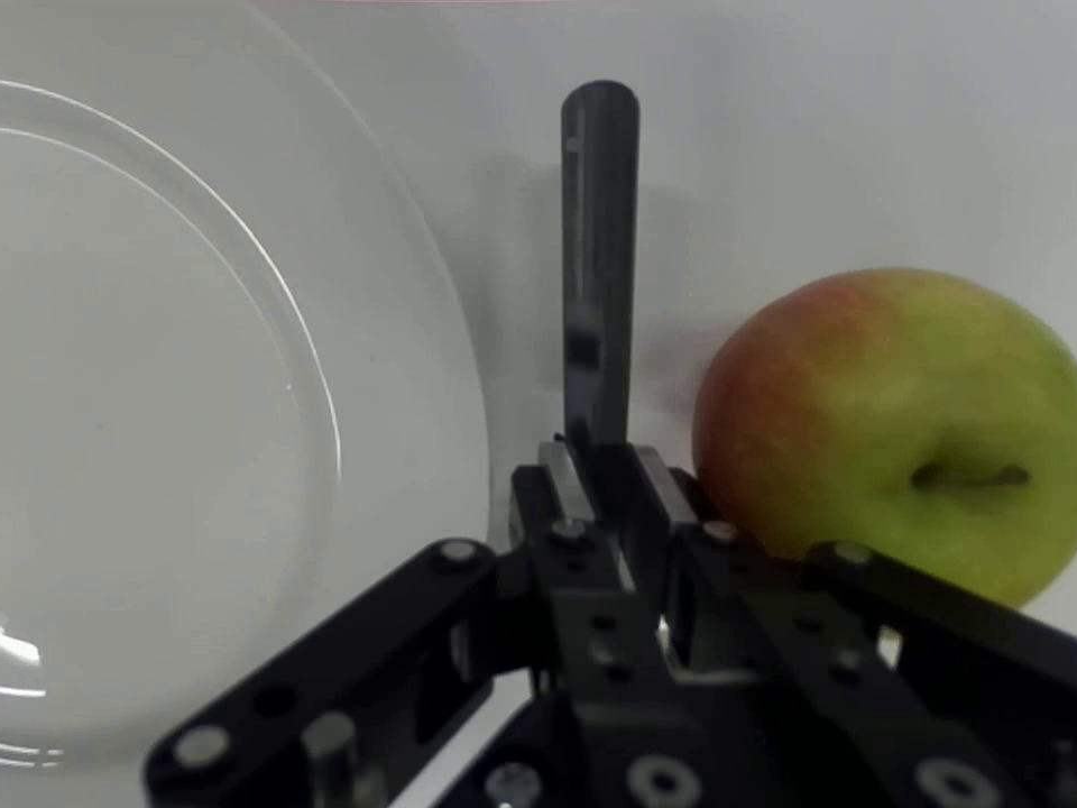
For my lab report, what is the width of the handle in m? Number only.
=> 0.015
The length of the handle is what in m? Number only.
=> 0.077
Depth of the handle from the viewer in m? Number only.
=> 0.165
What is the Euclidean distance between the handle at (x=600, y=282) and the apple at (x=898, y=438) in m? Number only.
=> 0.064
